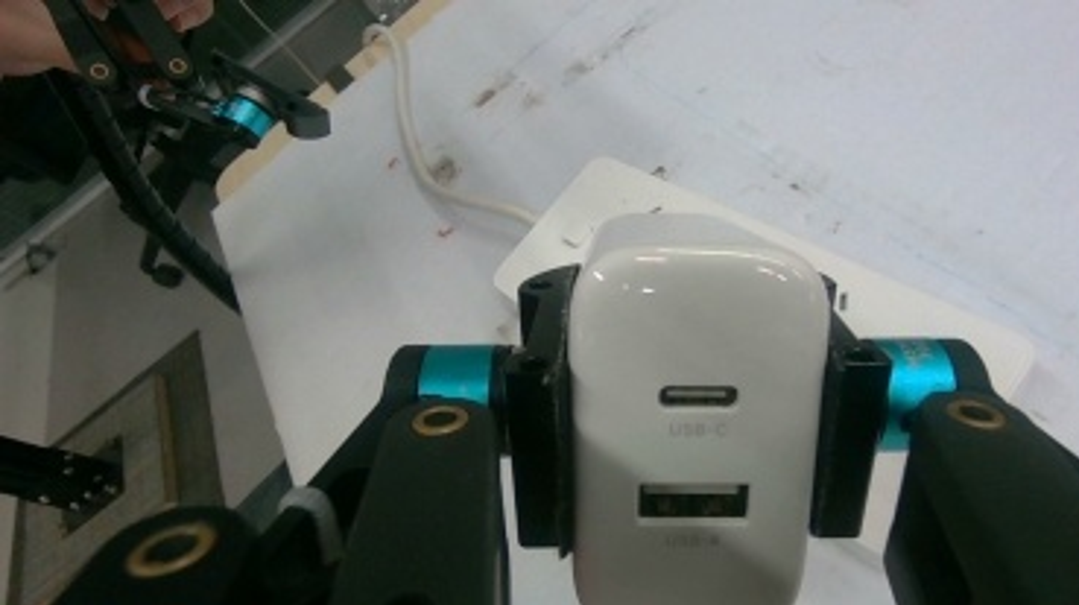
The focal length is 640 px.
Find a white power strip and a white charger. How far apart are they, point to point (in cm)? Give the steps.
White power strip: at (890, 311), depth ≈ 22.4 cm
White charger: at (700, 314), depth ≈ 8.5 cm
Difference across the image ≈ 8.5 cm
Depth difference = 22.4 - 8.5 = 13.9 cm
Total distance = √(difference across the image² + depth difference²) = √(8.5² + 13.9²) = 16.3 cm
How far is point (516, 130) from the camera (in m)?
0.406
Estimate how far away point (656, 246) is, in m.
0.085
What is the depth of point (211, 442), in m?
1.693
